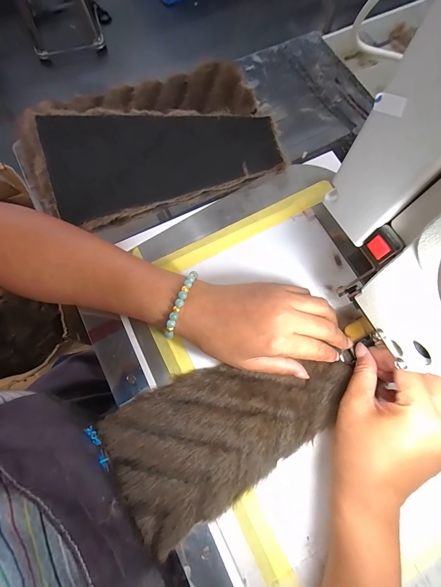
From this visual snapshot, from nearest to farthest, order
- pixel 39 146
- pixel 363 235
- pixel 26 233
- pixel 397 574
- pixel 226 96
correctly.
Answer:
pixel 363 235 → pixel 397 574 → pixel 26 233 → pixel 39 146 → pixel 226 96

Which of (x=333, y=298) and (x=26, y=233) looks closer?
(x=26, y=233)

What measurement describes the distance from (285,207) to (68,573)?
1.175 feet

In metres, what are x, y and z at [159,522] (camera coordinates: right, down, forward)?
(-0.050, 0.190, 0.237)

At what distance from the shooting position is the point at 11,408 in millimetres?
200

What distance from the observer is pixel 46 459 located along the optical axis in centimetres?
19.1

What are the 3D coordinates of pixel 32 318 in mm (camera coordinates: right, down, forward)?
(-572, 77, 869)

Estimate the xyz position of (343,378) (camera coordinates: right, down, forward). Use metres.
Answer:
(0.116, 0.081, 0.272)

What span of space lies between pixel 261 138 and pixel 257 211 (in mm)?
88

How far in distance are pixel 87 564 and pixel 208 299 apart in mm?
179

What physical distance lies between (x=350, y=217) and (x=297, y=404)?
17.0 cm

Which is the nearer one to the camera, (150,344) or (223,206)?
(150,344)

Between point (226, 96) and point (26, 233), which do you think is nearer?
point (26, 233)

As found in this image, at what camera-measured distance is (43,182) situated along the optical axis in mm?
303

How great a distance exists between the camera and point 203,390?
0.866 feet

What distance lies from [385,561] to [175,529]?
155mm

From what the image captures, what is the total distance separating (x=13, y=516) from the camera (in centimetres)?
16.9

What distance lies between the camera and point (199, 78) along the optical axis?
34.4 cm

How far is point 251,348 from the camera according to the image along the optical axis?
23.3cm

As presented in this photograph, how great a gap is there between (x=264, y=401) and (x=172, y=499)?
0.365 ft

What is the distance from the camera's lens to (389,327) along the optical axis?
0.675 feet

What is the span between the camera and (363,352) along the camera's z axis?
0.879 ft

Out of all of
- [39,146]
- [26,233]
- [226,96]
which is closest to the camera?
[26,233]
